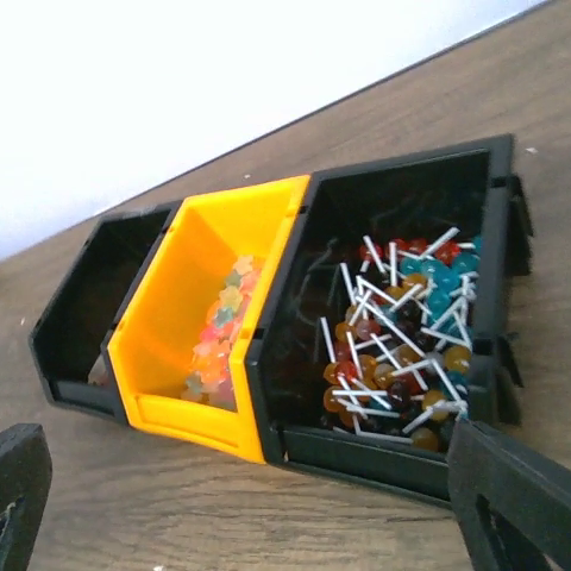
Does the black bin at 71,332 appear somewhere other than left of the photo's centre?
No.

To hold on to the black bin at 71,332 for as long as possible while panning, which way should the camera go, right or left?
Left.

